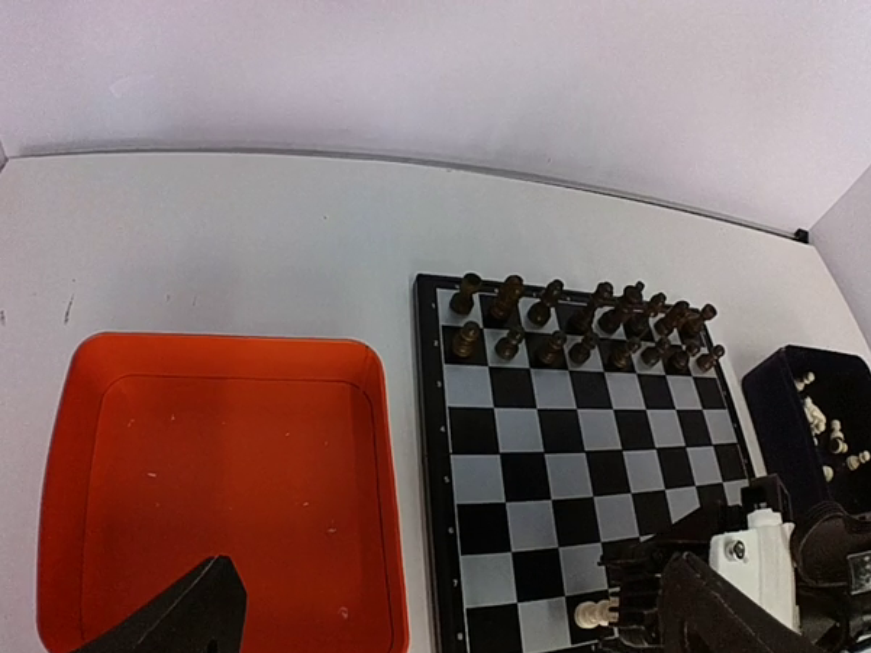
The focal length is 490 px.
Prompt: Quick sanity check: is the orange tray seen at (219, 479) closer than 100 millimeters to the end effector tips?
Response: no

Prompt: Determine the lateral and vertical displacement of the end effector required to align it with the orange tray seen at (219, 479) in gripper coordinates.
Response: left: 138 millimeters, down: 102 millimeters

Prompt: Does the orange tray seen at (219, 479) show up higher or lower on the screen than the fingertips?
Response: higher

